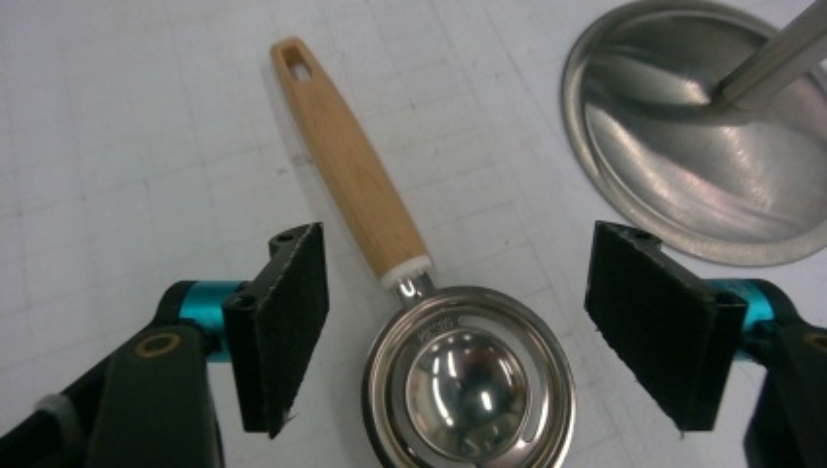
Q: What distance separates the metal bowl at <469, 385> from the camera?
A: 14.5 cm.
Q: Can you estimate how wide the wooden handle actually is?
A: 2.2 cm, roughly.
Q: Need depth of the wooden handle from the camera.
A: The depth is 16.3 cm.
